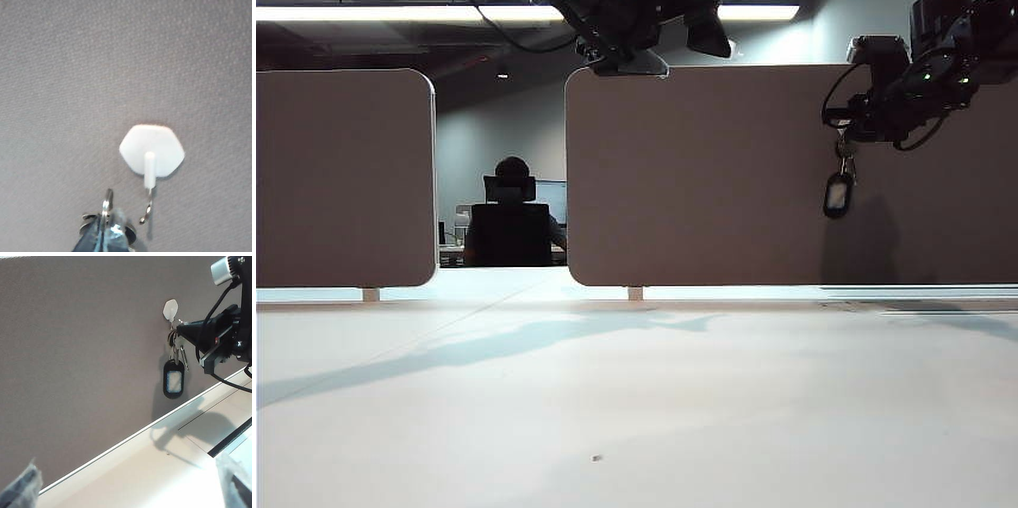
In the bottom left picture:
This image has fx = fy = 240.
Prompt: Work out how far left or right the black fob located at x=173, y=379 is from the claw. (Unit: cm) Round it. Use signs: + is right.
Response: 5

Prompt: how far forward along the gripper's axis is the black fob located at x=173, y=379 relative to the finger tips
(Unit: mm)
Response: 325

